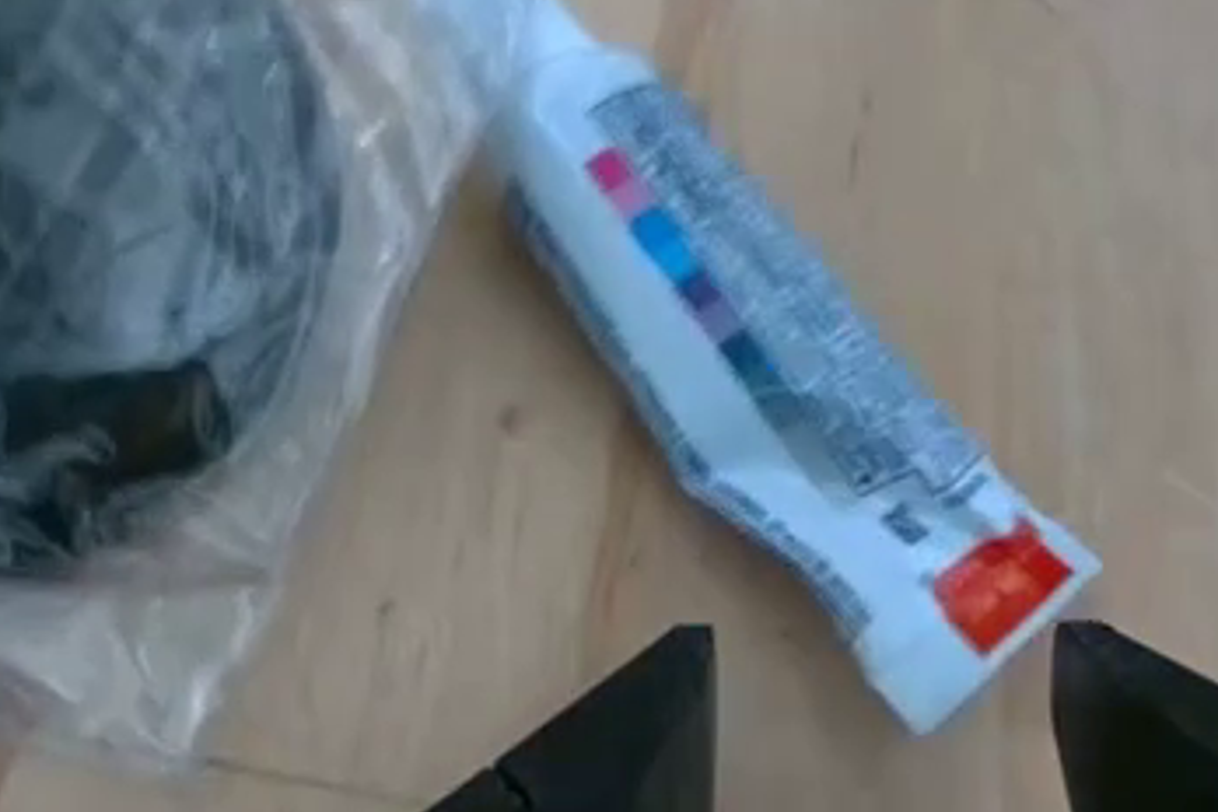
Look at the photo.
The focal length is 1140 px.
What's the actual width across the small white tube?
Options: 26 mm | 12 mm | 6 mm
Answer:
26 mm
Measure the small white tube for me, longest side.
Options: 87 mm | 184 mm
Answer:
87 mm
